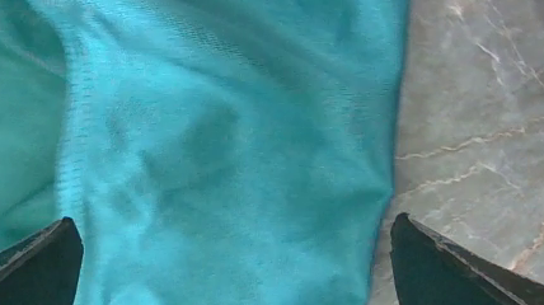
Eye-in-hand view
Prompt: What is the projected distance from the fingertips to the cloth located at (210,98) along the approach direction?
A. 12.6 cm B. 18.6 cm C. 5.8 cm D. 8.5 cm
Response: C

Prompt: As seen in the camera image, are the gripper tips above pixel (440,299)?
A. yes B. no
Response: A

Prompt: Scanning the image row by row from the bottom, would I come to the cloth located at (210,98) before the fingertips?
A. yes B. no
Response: B

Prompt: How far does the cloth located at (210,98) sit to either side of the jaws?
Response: left 0.9 cm

